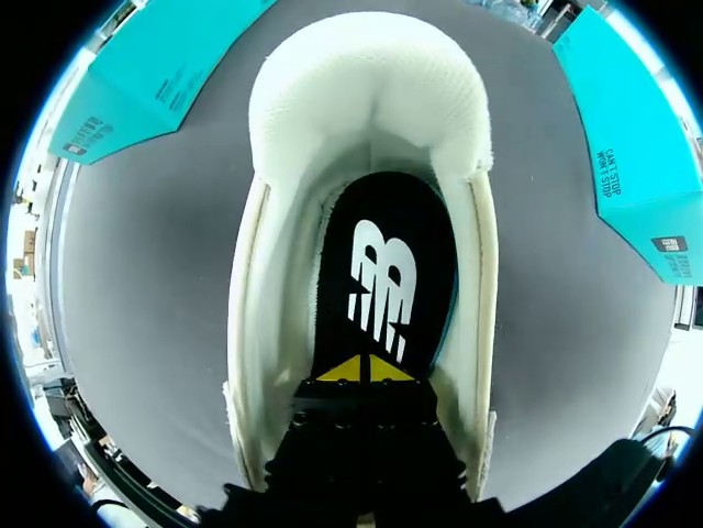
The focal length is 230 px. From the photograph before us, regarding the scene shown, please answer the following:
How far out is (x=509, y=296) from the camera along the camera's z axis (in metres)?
0.14

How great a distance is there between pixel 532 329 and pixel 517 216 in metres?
0.08

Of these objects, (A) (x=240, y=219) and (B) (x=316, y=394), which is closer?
(B) (x=316, y=394)

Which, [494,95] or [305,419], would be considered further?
[494,95]

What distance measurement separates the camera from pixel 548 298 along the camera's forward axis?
13.6cm

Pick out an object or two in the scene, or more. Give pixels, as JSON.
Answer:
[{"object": "black insole", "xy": [379, 275]}, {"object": "shoe", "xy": [369, 87]}]

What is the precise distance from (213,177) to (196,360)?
5.70 inches

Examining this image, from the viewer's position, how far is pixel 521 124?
132 millimetres

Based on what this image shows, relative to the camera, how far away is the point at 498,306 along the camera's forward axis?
13.6 cm

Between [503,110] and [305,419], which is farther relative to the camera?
[503,110]

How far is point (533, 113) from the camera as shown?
13.1 cm

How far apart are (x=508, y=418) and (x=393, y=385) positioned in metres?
0.15

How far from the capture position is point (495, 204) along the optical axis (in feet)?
0.44

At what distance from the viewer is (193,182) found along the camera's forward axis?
0.446 ft

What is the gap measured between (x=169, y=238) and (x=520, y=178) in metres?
0.28

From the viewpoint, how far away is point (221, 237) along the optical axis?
0.14 meters

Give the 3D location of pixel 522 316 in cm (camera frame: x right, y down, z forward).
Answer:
(11.2, 3.2, 13.6)

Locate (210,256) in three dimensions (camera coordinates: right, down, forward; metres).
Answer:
(-0.111, -0.010, 0.137)
